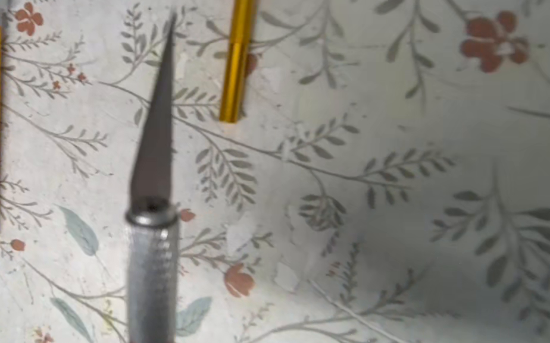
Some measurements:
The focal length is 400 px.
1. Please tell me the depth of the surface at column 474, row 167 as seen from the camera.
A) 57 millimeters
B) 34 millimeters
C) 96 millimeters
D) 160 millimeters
D) 160 millimeters
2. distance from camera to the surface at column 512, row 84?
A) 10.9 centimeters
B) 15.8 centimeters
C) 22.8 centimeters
B) 15.8 centimeters
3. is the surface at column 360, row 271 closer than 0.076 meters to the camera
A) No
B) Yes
A) No
